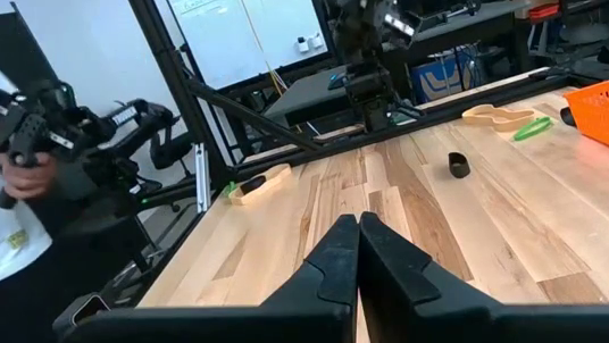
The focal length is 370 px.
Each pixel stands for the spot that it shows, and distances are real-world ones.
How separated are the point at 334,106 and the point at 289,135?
319 mm

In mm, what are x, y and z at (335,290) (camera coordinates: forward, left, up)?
(63, -5, -20)

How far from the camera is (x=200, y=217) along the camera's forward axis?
70.6 centimetres

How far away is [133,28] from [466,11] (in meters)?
3.118

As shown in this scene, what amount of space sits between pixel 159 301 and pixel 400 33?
0.494 metres

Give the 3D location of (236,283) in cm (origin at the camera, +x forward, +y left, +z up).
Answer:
(45.2, 8.1, -13.5)

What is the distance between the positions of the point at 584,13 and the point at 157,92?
3.299m

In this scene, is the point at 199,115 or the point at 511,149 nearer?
the point at 511,149

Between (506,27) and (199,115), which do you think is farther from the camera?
(506,27)

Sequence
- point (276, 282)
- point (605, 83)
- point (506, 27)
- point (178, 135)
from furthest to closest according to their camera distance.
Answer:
point (178, 135) → point (506, 27) → point (605, 83) → point (276, 282)

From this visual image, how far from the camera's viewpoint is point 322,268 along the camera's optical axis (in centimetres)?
7.2

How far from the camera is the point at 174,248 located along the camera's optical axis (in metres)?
0.614

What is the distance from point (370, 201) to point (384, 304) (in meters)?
0.460

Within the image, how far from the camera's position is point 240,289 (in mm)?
439

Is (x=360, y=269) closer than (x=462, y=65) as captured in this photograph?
Yes

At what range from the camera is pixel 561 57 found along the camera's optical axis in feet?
9.455

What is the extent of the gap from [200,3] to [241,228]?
10.571 ft

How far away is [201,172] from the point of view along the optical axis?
0.767 meters

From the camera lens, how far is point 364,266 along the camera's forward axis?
0.288 feet

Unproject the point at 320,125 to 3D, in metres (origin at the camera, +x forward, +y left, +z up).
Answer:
(1.063, -0.049, 0.132)

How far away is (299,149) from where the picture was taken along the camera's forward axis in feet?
2.671

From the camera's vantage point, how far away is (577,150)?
0.451 meters

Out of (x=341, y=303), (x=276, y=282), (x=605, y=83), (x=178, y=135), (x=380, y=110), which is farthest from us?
(x=178, y=135)
